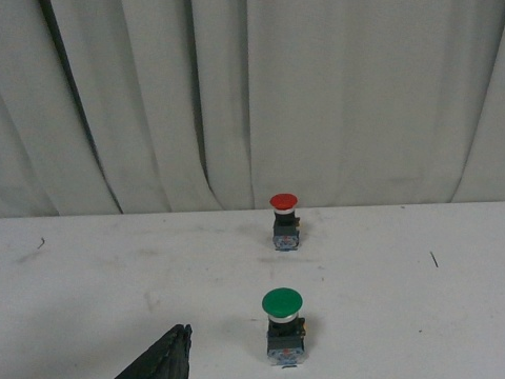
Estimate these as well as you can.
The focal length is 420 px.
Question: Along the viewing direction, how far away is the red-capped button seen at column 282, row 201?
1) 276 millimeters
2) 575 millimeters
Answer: 2)

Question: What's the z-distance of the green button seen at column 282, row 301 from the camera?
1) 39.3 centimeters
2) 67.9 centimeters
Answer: 1)

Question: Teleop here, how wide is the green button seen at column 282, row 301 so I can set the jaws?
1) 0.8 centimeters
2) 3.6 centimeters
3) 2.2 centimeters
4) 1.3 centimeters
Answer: 2)

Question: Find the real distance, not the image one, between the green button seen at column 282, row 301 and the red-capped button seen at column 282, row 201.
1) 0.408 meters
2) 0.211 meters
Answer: 2)

